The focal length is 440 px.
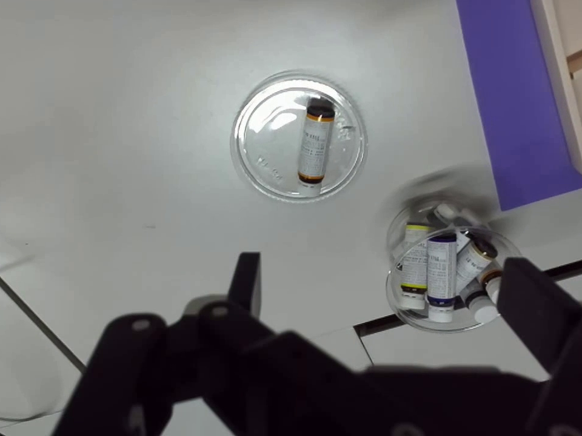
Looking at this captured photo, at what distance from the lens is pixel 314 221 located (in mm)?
443

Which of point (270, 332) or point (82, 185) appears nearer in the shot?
point (270, 332)

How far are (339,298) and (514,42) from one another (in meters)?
0.296

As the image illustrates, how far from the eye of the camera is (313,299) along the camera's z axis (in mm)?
495

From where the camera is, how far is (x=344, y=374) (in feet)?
0.280

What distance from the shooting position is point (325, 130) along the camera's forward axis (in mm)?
372

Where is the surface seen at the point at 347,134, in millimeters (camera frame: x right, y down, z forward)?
(50, -74, 396)

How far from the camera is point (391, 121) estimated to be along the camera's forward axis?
38.8 cm

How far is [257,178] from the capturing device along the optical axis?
0.422 meters

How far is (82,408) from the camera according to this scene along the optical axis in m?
0.082

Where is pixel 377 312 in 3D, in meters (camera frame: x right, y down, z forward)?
(0.098, 0.107, 0.500)

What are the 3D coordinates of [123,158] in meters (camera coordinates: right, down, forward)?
(-0.156, -0.056, 0.419)

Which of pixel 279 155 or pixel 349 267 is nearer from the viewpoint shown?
pixel 279 155

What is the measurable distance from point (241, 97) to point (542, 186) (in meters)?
0.288

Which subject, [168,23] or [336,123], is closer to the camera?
[168,23]

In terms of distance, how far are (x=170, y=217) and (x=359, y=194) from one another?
0.622 ft

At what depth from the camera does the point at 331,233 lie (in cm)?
45.0

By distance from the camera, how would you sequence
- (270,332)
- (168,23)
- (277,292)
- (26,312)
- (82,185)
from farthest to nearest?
(26,312) > (277,292) > (82,185) > (168,23) > (270,332)

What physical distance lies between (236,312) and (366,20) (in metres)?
0.304

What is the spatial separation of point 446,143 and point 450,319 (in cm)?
17.3

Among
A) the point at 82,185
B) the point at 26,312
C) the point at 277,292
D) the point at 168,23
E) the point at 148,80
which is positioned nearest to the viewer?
the point at 168,23

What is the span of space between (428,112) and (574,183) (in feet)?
0.518

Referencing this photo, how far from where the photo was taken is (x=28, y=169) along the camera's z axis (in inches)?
16.90
